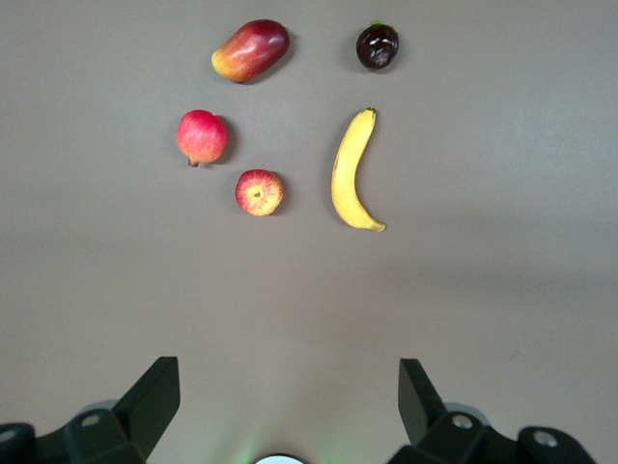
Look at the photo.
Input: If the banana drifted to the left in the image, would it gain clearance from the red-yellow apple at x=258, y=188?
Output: no
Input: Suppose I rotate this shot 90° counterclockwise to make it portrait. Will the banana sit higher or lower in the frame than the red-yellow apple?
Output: higher
